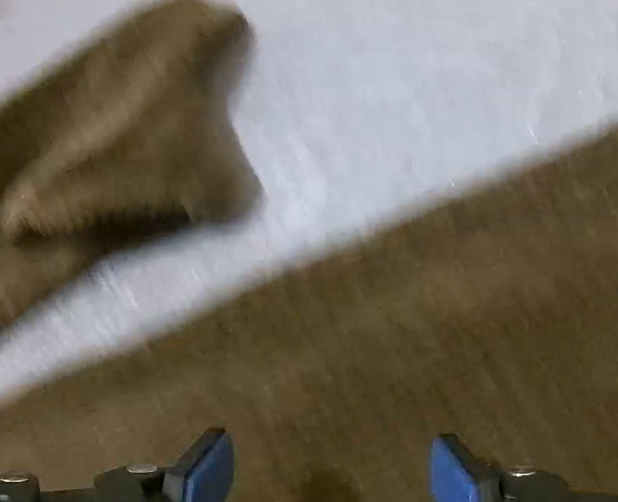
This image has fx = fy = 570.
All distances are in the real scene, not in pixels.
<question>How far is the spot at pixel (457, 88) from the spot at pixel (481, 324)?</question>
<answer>6.7 inches</answer>
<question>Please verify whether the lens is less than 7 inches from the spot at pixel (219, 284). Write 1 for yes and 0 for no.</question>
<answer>0</answer>
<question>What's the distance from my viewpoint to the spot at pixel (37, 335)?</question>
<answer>12.2 inches</answer>
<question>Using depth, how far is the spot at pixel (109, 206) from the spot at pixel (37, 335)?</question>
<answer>3.5 inches</answer>
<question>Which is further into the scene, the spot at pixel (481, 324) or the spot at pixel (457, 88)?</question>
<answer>the spot at pixel (457, 88)</answer>
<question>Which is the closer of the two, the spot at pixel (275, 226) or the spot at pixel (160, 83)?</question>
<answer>the spot at pixel (275, 226)</answer>
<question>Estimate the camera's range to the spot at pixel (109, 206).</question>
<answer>12.0 inches</answer>
